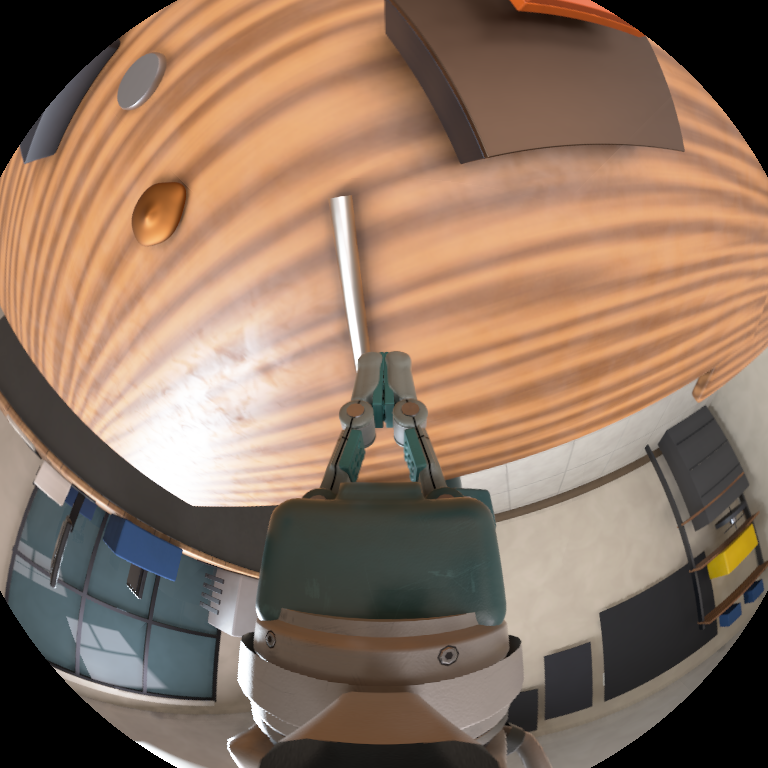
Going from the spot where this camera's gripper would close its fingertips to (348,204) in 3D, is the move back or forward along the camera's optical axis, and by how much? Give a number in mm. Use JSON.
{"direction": "forward", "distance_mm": 21}

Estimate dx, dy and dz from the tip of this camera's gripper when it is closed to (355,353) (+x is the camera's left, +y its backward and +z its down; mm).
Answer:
(24, -101, -23)

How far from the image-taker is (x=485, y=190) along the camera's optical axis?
0.456 ft

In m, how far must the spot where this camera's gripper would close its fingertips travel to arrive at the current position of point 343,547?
0.081

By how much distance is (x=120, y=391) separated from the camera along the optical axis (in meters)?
0.284

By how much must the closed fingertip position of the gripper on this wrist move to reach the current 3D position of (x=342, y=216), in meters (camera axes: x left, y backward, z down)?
(0.027, -0.024, -0.105)

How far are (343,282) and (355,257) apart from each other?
0.81 inches

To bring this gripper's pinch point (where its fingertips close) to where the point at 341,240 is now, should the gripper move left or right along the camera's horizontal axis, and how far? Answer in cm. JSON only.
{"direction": "left", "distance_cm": 2.9}

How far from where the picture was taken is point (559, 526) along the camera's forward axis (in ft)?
7.217

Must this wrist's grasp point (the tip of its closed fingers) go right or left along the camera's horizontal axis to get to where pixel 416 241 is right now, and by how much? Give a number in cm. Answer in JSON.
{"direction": "right", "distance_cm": 2.3}

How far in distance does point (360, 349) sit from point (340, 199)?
12.0 centimetres

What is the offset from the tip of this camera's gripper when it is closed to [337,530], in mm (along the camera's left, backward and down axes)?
(11, 69, 35)

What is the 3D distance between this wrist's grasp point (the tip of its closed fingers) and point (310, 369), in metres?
0.152

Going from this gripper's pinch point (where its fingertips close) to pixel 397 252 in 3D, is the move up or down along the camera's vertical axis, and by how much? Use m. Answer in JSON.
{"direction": "up", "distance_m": 0.094}

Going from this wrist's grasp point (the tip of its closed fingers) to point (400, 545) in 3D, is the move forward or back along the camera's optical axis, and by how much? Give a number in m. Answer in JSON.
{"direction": "back", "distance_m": 0.071}

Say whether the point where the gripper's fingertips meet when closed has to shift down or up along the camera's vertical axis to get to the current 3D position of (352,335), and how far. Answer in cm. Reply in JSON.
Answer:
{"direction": "up", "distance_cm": 3.7}

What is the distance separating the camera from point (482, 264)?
17.9 centimetres

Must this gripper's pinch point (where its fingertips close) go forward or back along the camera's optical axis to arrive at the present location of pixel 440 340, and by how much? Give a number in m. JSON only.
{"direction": "forward", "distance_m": 0.108}

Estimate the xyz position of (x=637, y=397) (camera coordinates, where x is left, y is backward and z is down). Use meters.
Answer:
(-0.401, -0.278, 0.021)
